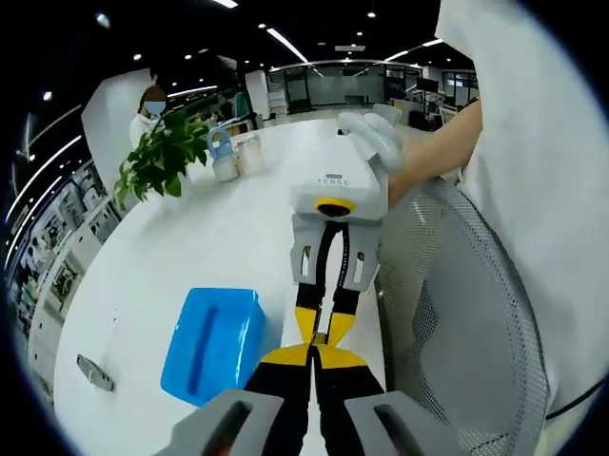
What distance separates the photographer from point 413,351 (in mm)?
223

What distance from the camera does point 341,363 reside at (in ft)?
0.27

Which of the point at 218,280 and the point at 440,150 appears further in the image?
the point at 218,280

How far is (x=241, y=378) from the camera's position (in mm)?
179

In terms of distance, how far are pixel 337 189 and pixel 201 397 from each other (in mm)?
304

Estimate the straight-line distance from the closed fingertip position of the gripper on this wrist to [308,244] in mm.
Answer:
88

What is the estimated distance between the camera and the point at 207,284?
33.2 cm

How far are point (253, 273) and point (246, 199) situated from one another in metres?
0.28

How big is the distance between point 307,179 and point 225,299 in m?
0.23

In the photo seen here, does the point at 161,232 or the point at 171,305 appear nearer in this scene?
the point at 171,305

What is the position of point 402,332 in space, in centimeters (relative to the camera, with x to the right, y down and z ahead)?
(12.5, 12.7, 25.9)

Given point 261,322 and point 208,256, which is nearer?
point 261,322

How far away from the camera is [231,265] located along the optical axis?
14.19 inches

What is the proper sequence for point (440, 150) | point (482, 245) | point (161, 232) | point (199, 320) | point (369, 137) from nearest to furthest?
point (369, 137)
point (482, 245)
point (440, 150)
point (199, 320)
point (161, 232)

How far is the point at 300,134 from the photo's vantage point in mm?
1007

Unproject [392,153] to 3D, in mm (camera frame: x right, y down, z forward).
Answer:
(48, -59, 111)

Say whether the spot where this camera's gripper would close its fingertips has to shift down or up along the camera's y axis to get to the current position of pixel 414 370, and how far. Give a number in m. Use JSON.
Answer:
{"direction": "down", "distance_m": 0.101}

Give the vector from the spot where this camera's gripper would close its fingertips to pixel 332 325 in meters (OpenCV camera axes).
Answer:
(0.010, 0.012, 0.055)

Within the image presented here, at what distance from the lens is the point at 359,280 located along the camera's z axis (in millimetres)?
173

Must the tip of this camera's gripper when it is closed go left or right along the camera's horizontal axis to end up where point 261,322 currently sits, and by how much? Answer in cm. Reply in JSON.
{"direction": "left", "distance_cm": 8.3}

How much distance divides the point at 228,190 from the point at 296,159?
10.99 inches

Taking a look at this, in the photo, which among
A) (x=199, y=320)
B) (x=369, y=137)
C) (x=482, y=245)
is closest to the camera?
(x=369, y=137)

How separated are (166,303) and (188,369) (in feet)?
0.54

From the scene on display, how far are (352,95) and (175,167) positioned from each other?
226.65 inches

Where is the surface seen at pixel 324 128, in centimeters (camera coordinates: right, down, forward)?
(4.5, -70.2, 104.7)

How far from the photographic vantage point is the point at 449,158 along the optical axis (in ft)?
0.66

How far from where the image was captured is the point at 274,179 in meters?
0.60
